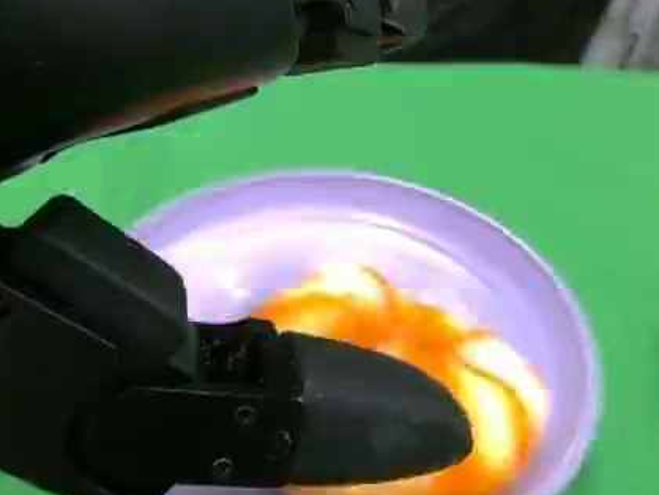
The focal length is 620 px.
Prompt: How much distance separates the camera from the lilac plate at pixel x=538, y=317 in cm?
Response: ~22.6 cm.

Prompt: What's the distance from my viewpoint to the surface at x=213, y=215 in cm?
Response: ~25.5 cm.

Prompt: What depth would a depth sensor at the camera report for the surface at x=543, y=290 in cm?
Response: ~23.0 cm.

Prompt: Tell me the distance between the lilac plate at pixel x=538, y=317 and the surface at x=653, y=317. In cm, please.
Response: ~5.8 cm.

